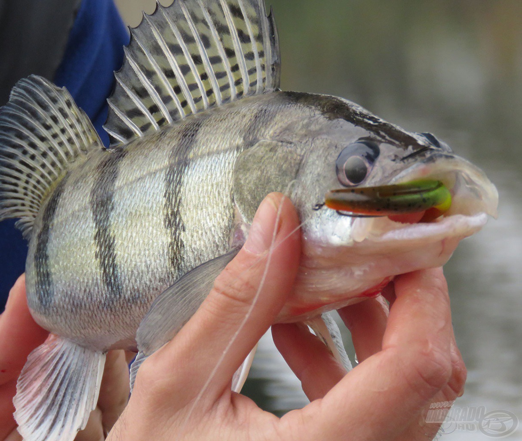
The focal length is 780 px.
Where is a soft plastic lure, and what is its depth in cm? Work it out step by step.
Position in the image: (393, 199)
Opposite edges: (324, 201), (451, 198)
Apparent span = sqrt((451 - 324)^2 + (201 - 198)^2) = 127 px
True span: about 4.4 cm
Depth = focal length * true span / apparent span = 780 * 4.4 / 127 = 27.0 cm
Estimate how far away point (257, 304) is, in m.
0.30
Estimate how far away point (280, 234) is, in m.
0.30
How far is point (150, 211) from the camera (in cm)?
35.0
